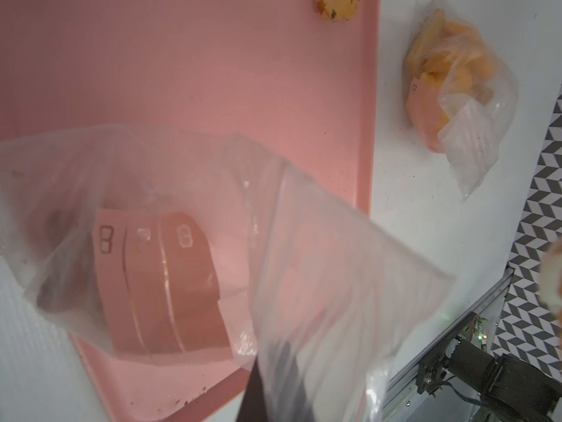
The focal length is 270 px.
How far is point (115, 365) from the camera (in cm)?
16.5
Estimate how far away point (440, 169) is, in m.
0.330
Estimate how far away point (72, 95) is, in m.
0.121
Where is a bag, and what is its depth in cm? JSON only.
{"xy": [461, 102], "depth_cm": 20.4}
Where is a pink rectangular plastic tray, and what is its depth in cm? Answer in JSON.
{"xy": [168, 27], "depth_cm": 13.5}
